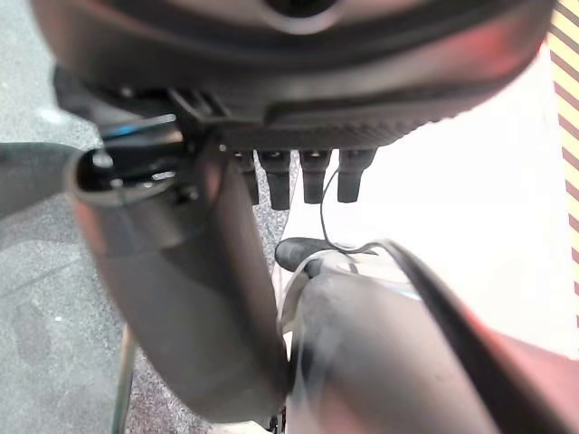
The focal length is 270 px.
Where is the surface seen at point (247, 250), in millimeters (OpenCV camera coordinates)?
(-11, 6, 71)

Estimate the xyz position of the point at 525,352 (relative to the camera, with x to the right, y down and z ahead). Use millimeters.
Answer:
(60, 32, 68)

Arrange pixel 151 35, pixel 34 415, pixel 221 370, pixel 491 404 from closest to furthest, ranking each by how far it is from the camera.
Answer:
pixel 151 35, pixel 491 404, pixel 221 370, pixel 34 415

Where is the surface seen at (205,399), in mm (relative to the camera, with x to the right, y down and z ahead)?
(-26, 56, 89)

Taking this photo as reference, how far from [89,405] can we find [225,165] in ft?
2.278

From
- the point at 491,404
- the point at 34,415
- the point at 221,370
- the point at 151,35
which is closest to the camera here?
the point at 151,35

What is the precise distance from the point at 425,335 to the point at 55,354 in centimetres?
70.0

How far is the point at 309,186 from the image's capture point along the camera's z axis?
0.481ft

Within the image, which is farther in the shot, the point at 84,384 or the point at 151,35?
the point at 84,384

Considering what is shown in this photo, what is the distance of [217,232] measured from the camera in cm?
6.1

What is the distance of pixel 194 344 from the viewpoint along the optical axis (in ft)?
0.242

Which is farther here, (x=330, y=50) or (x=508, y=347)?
(x=508, y=347)

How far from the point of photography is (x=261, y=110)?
52mm

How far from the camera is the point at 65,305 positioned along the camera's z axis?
53.6 centimetres

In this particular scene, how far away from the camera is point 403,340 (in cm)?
9.0

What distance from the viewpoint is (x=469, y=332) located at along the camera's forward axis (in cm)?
6.9

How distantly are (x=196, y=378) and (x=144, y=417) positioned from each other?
590 millimetres

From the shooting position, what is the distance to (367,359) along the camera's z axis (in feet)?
0.294

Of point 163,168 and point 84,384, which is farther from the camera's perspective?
point 84,384

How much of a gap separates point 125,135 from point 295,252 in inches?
17.30

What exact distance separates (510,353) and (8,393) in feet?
2.672

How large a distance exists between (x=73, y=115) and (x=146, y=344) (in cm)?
5.6

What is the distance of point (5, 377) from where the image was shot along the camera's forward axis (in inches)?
20.72
